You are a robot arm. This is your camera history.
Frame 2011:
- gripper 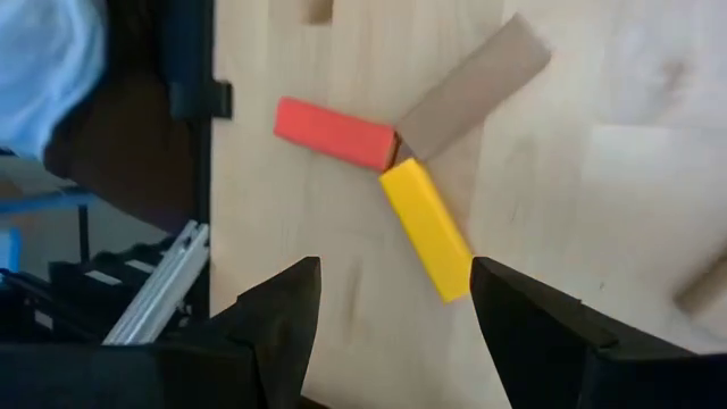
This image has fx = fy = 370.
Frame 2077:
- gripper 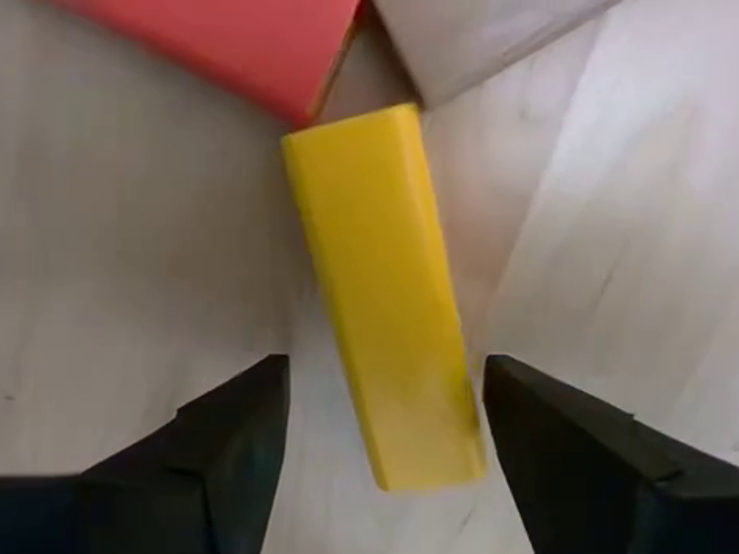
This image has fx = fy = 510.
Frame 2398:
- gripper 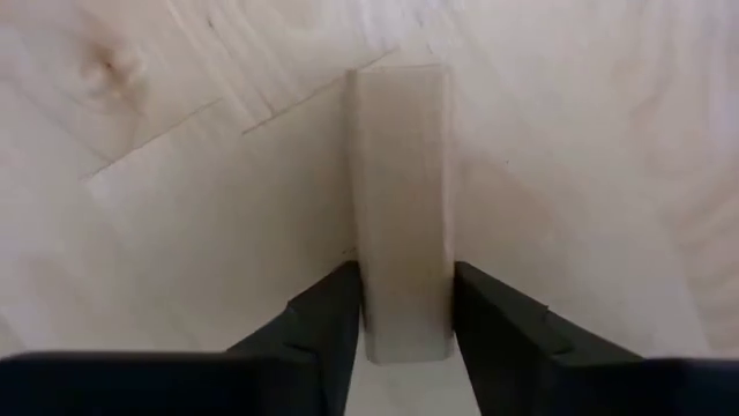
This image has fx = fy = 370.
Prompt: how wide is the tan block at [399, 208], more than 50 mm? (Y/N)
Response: N

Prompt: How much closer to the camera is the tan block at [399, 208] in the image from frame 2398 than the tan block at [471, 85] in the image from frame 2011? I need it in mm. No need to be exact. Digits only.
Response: 85

